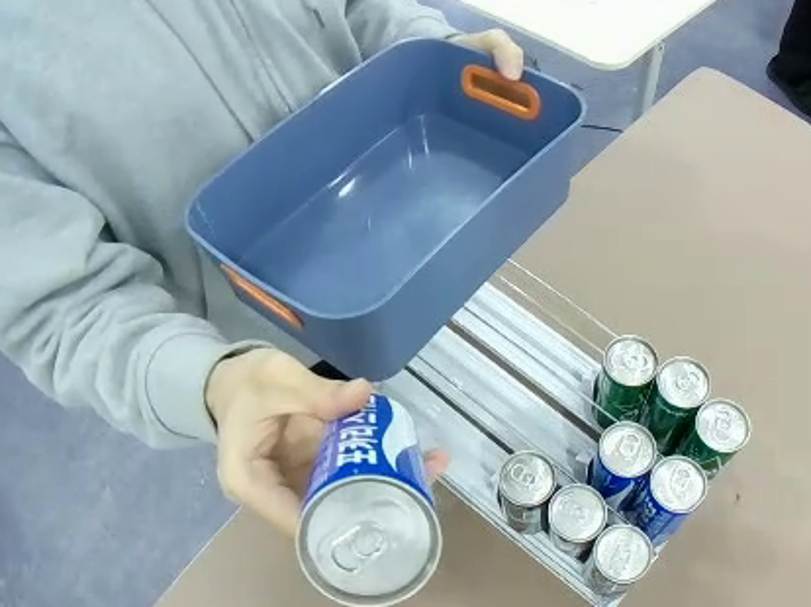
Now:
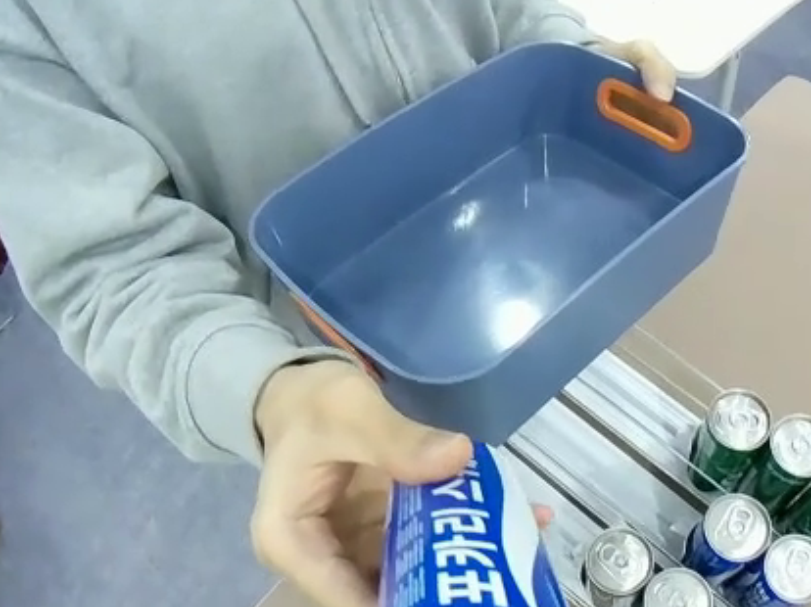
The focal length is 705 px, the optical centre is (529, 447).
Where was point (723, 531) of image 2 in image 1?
[615, 453]
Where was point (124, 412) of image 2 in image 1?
hidden
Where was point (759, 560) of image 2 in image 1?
[645, 477]
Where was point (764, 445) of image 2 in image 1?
[652, 381]
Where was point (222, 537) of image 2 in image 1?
[174, 504]
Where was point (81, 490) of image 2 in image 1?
[38, 463]
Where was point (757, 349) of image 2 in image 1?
[657, 309]
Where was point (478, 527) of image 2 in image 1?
moved
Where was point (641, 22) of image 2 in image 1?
[568, 18]
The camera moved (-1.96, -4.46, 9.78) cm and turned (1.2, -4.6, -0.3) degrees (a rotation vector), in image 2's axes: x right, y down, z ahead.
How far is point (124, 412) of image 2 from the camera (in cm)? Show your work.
In image 1: hidden, so can't triangulate
Estimated depth ≈ 174.9 cm
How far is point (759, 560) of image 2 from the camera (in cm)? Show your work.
In image 1: (645, 477)
Lens distortion: too large to triangulate
Estimated depth ≈ 50.6 cm
